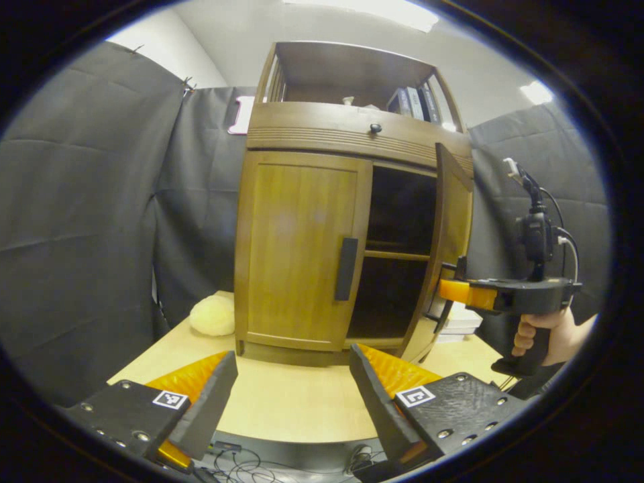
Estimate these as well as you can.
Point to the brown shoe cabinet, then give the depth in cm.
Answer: <330, 135>, 37.1cm
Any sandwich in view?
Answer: No.
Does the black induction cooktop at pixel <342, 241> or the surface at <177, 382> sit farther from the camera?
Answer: I don't see the black induction cooktop anywhere in the frame.
